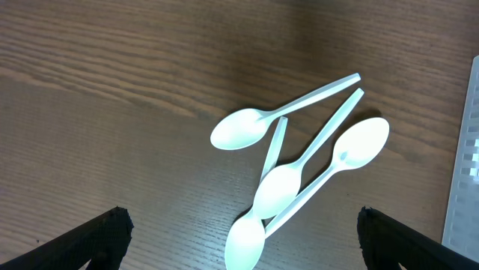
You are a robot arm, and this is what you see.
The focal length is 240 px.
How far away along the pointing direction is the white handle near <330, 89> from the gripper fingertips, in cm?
Something like 17.8cm.
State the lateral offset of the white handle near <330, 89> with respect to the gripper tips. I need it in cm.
Around 9.4cm right.
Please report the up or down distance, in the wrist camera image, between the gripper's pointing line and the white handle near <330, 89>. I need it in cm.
Go 0.4cm up.
